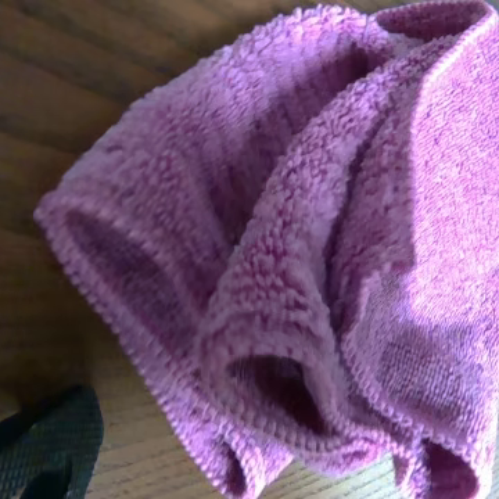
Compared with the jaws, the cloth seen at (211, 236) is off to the left.
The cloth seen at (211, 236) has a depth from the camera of 10 cm.
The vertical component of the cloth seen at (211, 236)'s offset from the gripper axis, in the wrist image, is 3 cm up.
